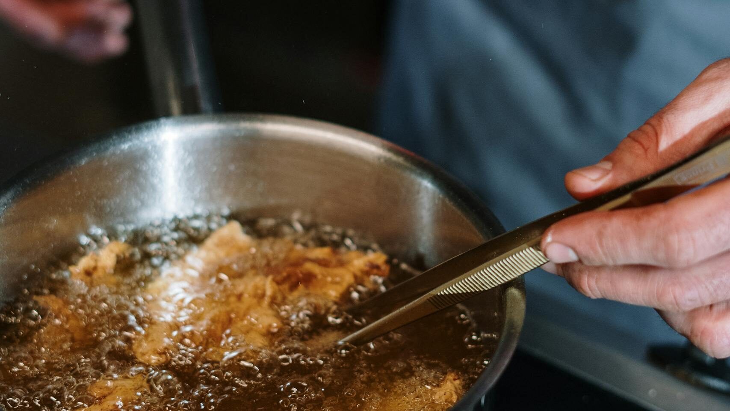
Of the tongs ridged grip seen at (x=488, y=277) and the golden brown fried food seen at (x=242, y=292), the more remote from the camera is the golden brown fried food.
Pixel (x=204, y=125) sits 43.5cm from the camera.
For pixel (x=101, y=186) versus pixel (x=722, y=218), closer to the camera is pixel (x=722, y=218).
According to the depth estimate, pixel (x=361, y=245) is 45.1cm from the camera.
